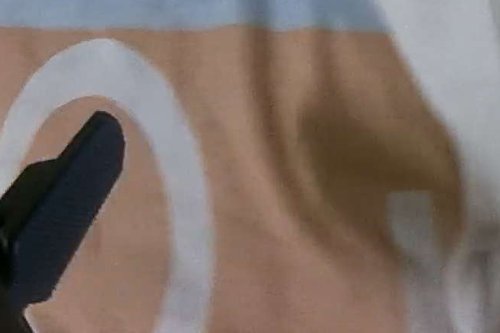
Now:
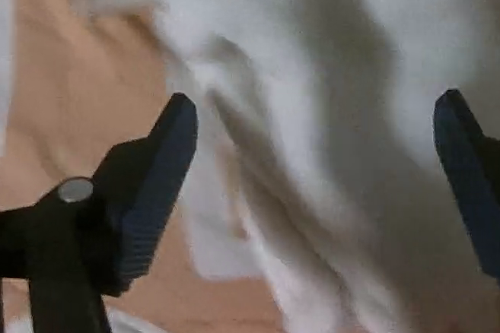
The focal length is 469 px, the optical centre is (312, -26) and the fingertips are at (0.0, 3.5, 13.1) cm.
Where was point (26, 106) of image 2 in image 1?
[229, 310]
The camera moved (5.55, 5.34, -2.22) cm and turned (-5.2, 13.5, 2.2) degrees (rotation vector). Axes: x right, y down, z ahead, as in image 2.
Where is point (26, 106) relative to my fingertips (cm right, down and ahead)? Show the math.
In image 1: (229, 310)
Lens distortion: too large to triangulate
Estimated depth ≈ 15.0 cm
Right of the camera ≈ -10.9 cm
Down from the camera ≈ 5.1 cm
Offset = (right, down, depth) − fingertips = (-10.9, 5.1, 15.0) − (0.0, 3.5, 13.1) = (-10.9, 1.6, 1.9) cm
Between the fingers? no
